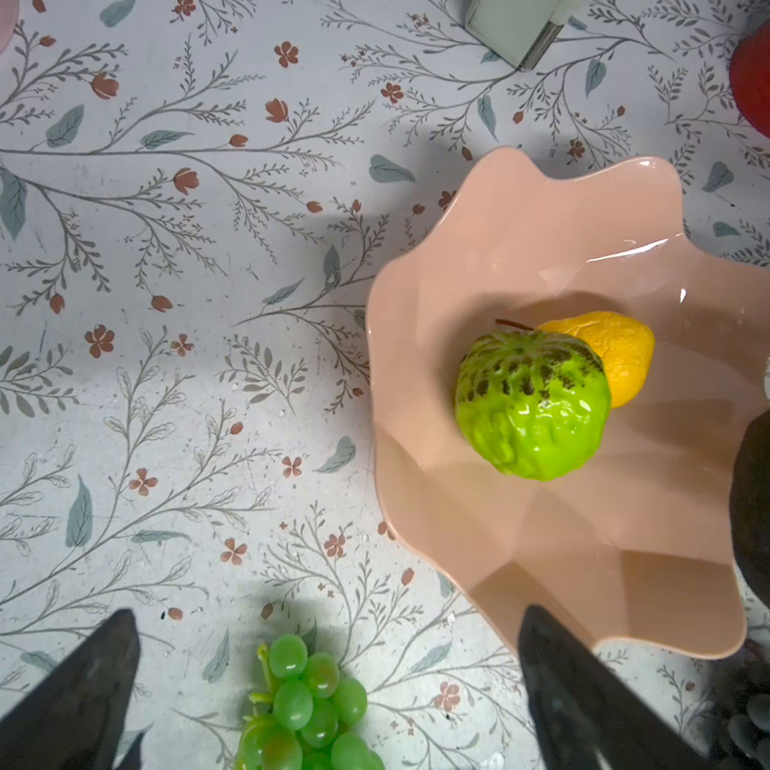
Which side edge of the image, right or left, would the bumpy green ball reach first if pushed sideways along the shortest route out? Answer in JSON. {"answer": "right"}
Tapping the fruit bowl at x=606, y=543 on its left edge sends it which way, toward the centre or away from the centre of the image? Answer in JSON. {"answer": "away from the centre"}
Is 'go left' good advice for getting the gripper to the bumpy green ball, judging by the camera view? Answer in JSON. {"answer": "no"}
